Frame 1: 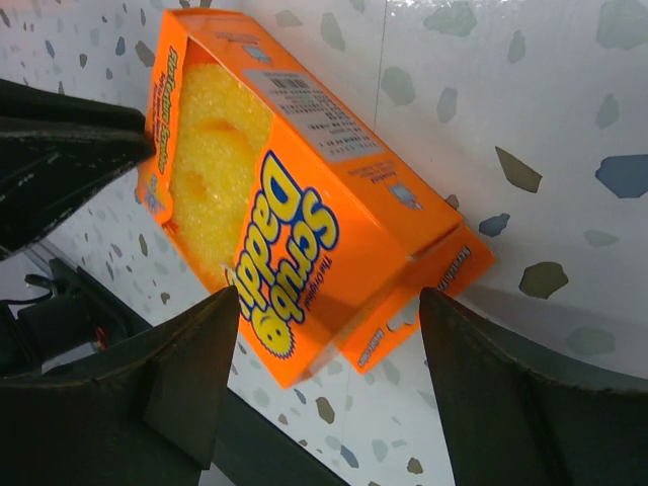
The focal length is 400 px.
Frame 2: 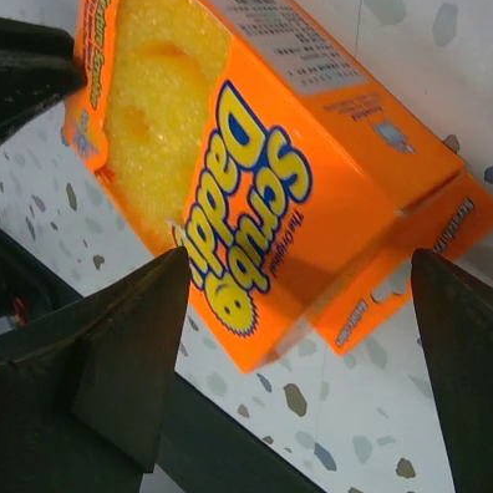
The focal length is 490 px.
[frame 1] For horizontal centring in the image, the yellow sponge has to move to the right.
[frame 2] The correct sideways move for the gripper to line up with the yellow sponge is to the left.
